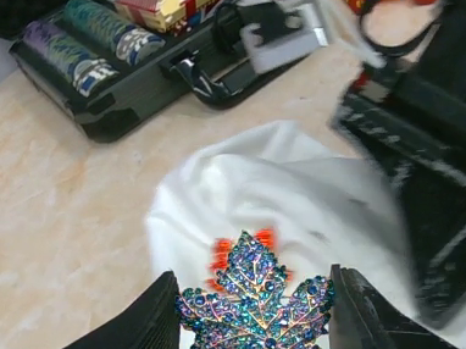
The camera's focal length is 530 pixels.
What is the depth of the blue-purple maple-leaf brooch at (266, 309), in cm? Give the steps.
Actual size ≈ 3.7 cm
Edges: (195, 337), (330, 284)
Size in pixels = sqrt((330 - 195)^2 + (337 - 284)^2) = 145 px
Distance = focal length * actual size / size in pixels = 530 * 3.7 / 145 = 13.5 cm
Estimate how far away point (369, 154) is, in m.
0.228
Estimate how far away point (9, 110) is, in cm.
60.1
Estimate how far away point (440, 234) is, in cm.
24.1
